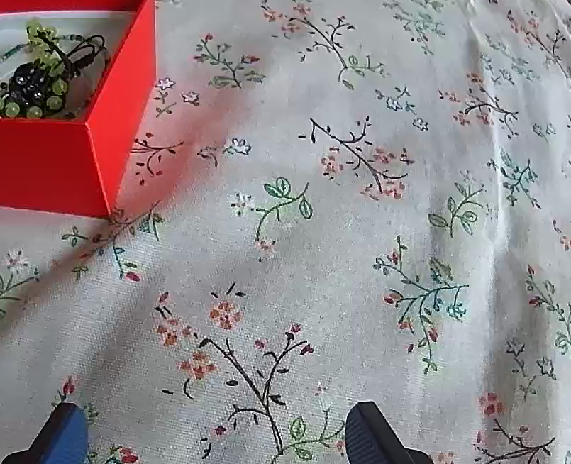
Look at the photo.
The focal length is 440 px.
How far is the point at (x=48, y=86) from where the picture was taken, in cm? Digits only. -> 14.3
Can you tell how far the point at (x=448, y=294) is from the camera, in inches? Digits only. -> 7.1
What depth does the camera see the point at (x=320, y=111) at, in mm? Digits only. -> 218
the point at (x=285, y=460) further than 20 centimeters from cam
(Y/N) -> N.
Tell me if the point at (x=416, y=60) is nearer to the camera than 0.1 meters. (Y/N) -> N.
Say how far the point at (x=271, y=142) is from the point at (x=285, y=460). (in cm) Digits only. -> 13.5
